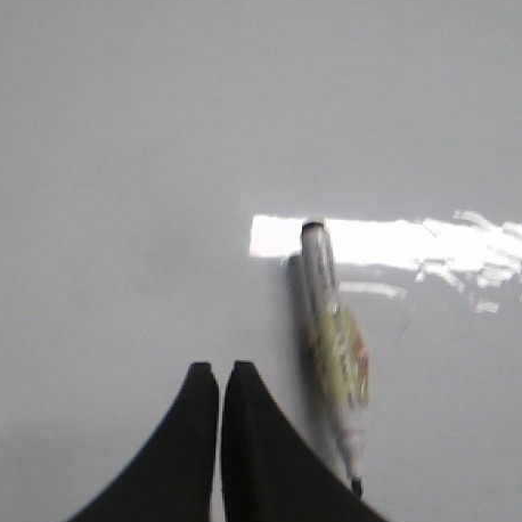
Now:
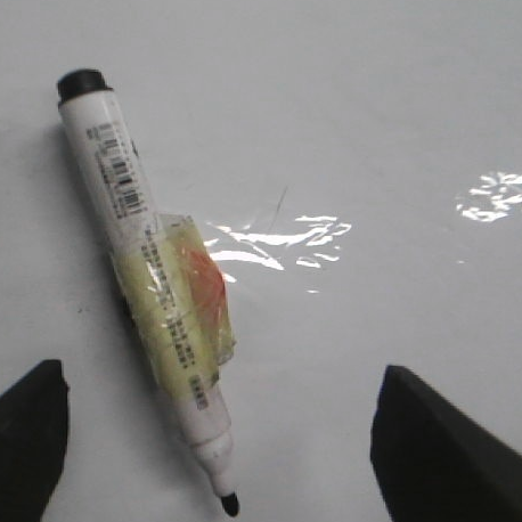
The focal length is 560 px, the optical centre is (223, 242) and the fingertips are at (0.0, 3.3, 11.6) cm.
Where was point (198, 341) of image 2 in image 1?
[355, 372]
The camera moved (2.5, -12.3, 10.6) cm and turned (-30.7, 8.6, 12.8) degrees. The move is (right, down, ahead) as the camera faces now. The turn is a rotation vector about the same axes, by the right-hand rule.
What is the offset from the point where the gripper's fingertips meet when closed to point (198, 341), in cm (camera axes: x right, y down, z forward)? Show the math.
Same point in image 1: (355, 372)
Lens distortion: small
Corrected for the turn = (355, 372) rotated by (30.7, -8.6, -12.8) degrees = (261, 43)
Parallax in y = 43 - 341 = -298 px
Pixels from centre = 43 - 242 = -199 px
Depth = (focal length * move down - pixels from centre * move ahead) / parallax = (560 * (-12.3) - (-199) * 10.6) / (-298) = (-6888 - (-2109.4)) / (-298) = -4778.6 / (-298) = 16.0 cm
Right of the camera = (x - centre x) * depth / focal length = (198 - 223) * 16.0 / 560 = -0.7 cm
Down from the camera = (y - centre y) * depth / focal length = (341 - 242) * 16.0 / 560 = 2.8 cm
From the fingertips = (right, down, depth) - fingertips = (-0.7, 2.8, 16.0) - (0.0, 3.3, 11.6) = (-0.7, -0.5, 4.4) cm
If I closed now, would that point be between the fingertips? no
